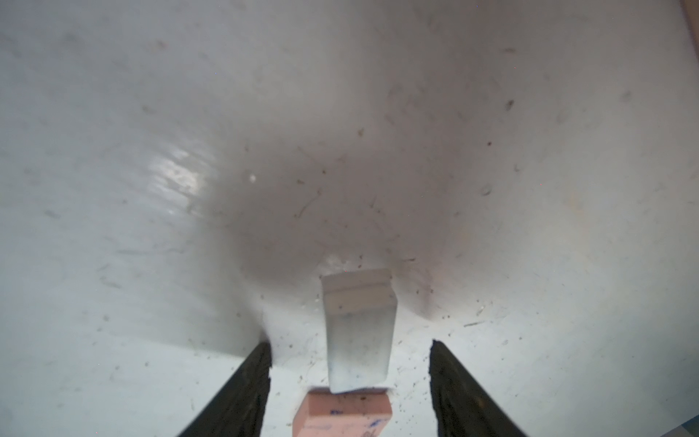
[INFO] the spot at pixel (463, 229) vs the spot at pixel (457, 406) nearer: the spot at pixel (457, 406)
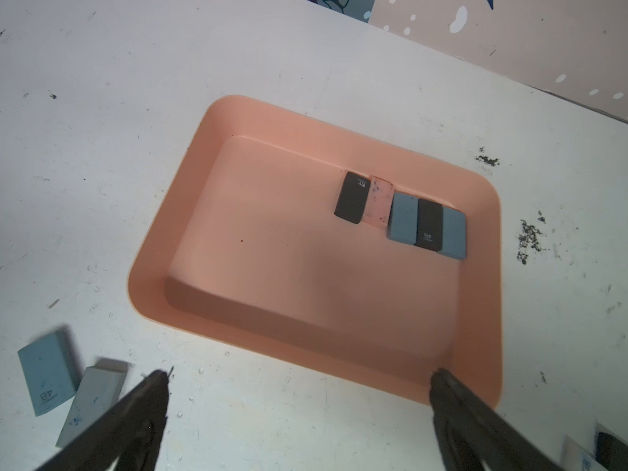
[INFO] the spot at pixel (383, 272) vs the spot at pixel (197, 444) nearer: the spot at pixel (197, 444)
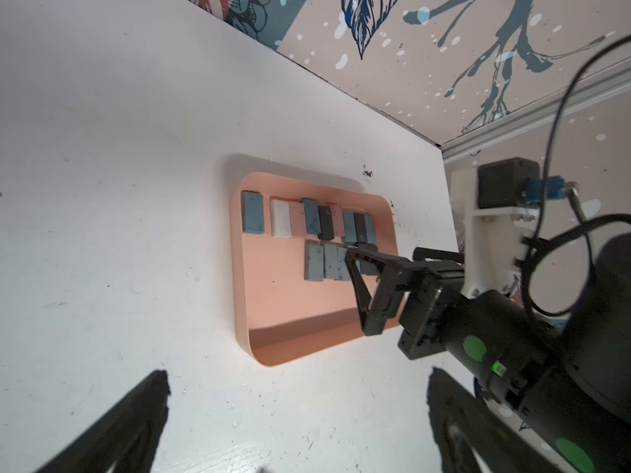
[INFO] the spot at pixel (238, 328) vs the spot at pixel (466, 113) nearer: the spot at pixel (238, 328)
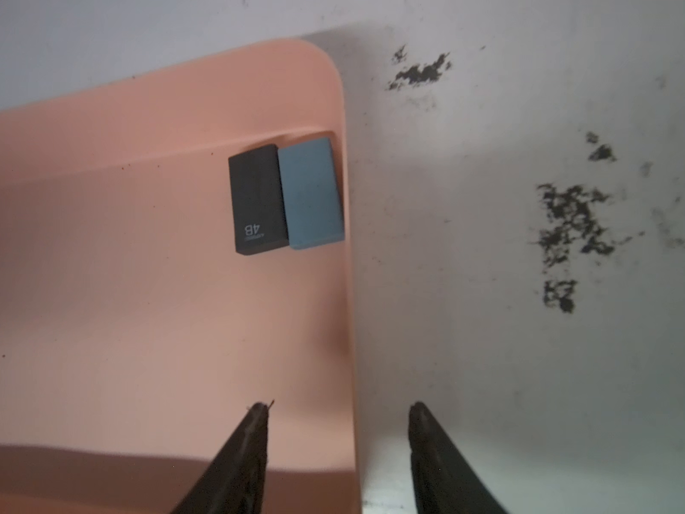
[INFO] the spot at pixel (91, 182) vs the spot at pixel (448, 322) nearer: the spot at pixel (448, 322)
